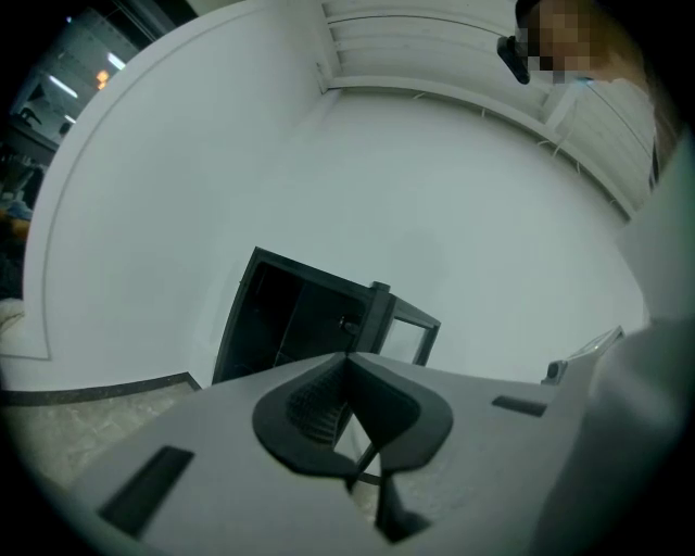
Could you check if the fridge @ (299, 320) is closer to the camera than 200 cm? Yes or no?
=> yes
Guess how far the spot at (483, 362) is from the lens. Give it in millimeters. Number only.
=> 576
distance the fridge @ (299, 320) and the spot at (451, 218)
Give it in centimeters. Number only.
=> 87.6
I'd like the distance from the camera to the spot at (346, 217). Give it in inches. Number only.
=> 33.0
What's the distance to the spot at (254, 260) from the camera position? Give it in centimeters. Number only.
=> 41.6
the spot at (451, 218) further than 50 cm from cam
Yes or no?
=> yes
